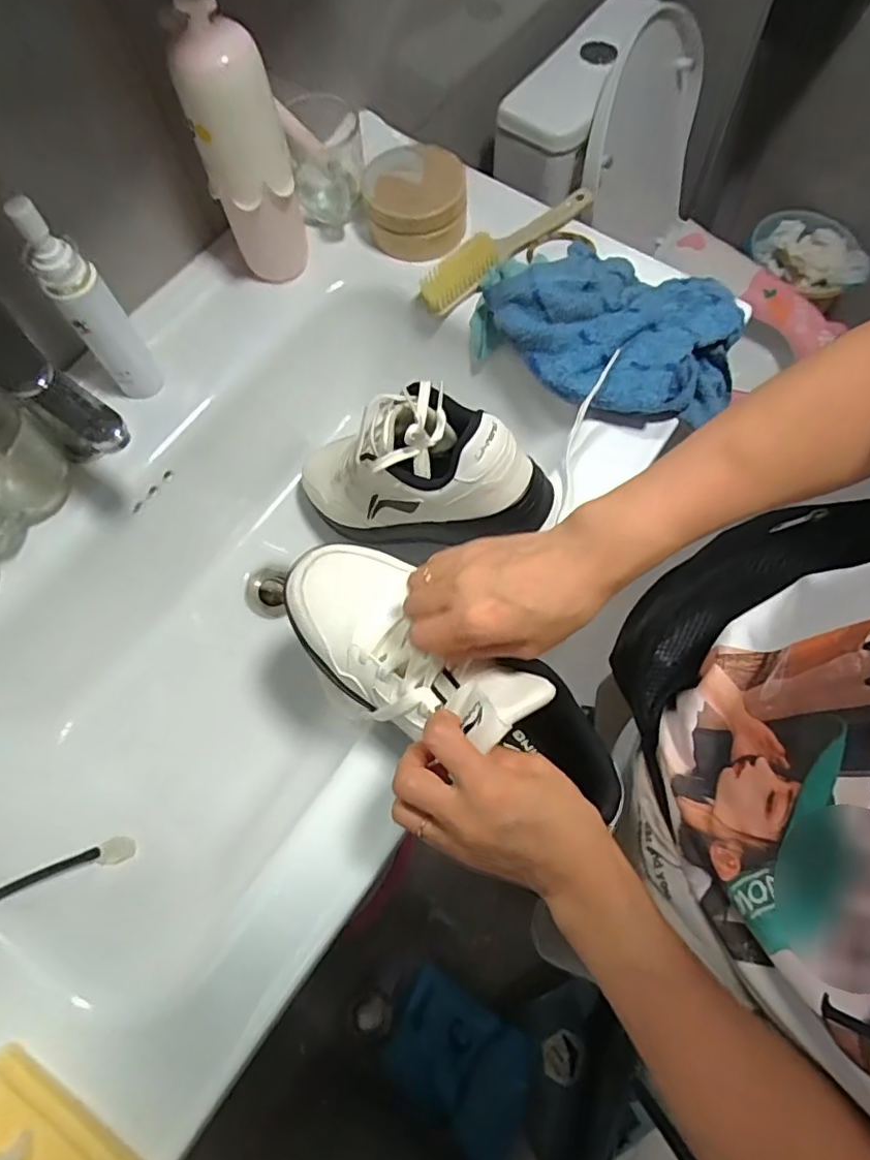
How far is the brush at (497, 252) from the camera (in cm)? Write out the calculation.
Edge pixels: (424, 306), (584, 189)
Real size across the view ~ 20.6 cm
Apparent size = sqrt((584 - 424)**2 + (306 - 189)**2) = 198 px
Focal length ~ 610 px
Depth = focal length * real size / apparent size = 610 * 20.6 / 198 = 63.5 cm
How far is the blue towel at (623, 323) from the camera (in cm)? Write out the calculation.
Edge pixels: (478, 304), (732, 380)
Real size across the view ~ 25.2 cm
Apparent size = sqrt((732 - 478)**2 + (380 - 304)**2) = 265 px
Depth = focal length * real size / apparent size = 610 * 25.2 / 265 = 58.0 cm
